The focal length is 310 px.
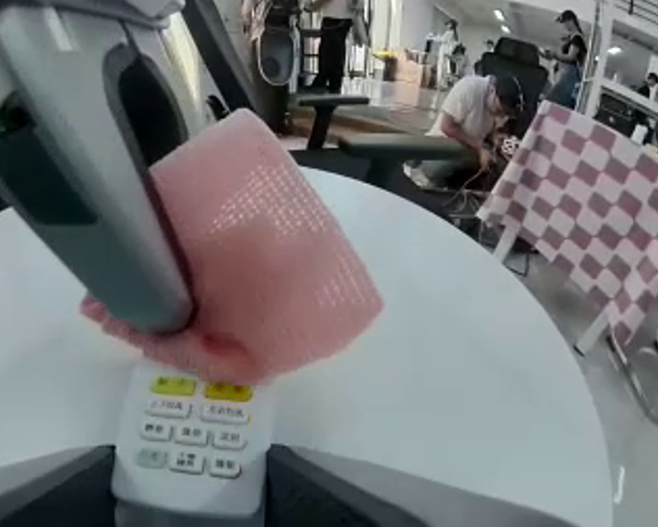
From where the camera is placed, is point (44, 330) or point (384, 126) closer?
point (44, 330)

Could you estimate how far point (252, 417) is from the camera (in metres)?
0.074

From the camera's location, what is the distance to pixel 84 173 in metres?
0.065

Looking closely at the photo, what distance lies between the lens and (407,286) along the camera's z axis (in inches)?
8.58

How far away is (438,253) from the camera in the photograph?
0.256m

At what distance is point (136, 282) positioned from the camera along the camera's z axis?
8.7 centimetres

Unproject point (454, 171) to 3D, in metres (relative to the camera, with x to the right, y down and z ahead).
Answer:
(0.721, -0.506, 1.864)

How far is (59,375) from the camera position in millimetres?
106

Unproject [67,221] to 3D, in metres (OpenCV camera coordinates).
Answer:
(-0.075, -0.015, 0.071)

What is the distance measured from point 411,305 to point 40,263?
25.7 cm

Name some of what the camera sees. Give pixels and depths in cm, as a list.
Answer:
- white remote control (188,432): 6.5 cm
- cloth (263,269): 10.3 cm

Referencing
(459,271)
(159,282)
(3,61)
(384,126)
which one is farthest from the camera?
(384,126)

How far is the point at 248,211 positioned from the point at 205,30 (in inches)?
22.80

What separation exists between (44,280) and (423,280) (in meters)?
0.259

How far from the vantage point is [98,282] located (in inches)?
3.29

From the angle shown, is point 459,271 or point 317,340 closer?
point 317,340

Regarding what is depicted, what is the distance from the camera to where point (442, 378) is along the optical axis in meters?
0.164

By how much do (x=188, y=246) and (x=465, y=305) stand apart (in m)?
0.181
